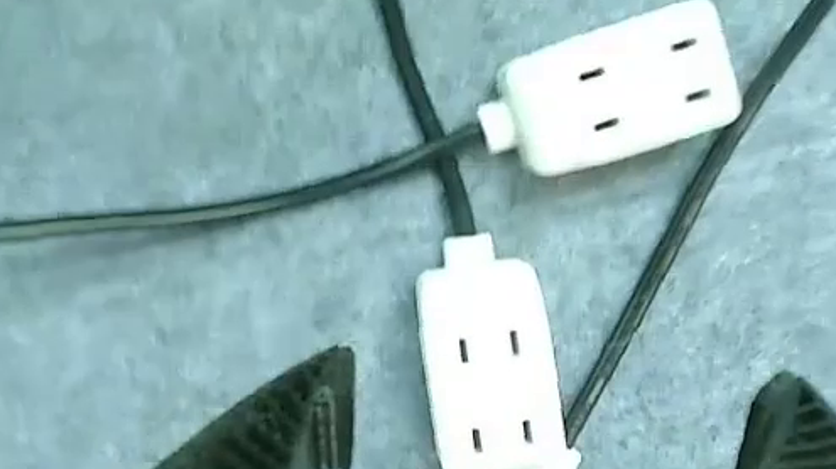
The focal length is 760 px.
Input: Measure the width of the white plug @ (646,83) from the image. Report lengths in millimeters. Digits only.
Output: 31
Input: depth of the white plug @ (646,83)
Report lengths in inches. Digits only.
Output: 7.3
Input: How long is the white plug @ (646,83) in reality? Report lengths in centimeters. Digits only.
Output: 6.2
